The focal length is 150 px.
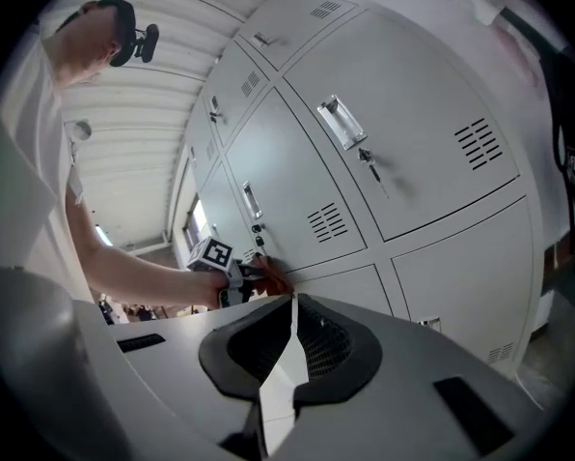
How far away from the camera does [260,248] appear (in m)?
0.421

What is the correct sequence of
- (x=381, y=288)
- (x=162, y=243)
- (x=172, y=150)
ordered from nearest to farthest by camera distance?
(x=381, y=288)
(x=172, y=150)
(x=162, y=243)

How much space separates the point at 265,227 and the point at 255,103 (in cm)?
33.9

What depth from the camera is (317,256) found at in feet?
1.004

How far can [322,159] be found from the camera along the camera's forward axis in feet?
0.824

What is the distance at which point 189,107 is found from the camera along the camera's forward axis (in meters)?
1.242

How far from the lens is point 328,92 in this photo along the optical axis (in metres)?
0.203

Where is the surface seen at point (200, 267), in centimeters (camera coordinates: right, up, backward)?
(-17.6, -7.5, -26.6)

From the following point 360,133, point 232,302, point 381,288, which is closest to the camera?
point 360,133

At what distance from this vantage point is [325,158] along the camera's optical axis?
0.246 meters

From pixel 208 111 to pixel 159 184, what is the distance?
262.5 centimetres

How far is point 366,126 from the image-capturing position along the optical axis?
0.188 meters

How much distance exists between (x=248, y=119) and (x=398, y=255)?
476 millimetres

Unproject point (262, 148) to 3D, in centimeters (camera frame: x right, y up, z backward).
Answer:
(-6.2, 20.4, -33.0)

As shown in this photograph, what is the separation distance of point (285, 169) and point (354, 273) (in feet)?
0.850

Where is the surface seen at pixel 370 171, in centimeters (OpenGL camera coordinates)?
(13.5, 9.4, -20.5)

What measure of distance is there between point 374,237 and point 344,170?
0.413ft

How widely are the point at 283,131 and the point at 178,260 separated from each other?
4775 mm

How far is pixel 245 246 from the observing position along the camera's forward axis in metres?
0.467

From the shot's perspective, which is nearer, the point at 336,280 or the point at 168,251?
the point at 336,280

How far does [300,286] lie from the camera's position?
1.170 feet

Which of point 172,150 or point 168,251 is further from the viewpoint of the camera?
point 168,251

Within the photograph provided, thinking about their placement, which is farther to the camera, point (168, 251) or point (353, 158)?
point (168, 251)
